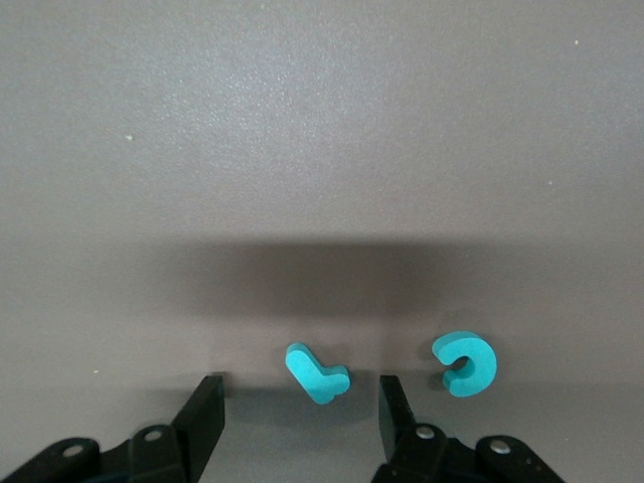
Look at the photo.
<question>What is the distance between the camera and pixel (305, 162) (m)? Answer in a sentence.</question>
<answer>By my estimate, pixel (305, 162) is 0.143 m from the camera.</answer>
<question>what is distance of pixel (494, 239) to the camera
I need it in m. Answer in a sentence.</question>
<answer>Relative to the camera, pixel (494, 239) sits at a depth of 0.150 m.</answer>
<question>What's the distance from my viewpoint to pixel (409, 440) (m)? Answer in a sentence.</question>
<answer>The distance between the lens and pixel (409, 440) is 0.109 m.</answer>
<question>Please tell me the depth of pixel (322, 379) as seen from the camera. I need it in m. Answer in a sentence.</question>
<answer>Along the camera's viewing axis, pixel (322, 379) is 0.149 m out.</answer>
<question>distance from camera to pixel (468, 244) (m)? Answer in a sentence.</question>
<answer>Pixel (468, 244) appears at a camera distance of 0.150 m.</answer>
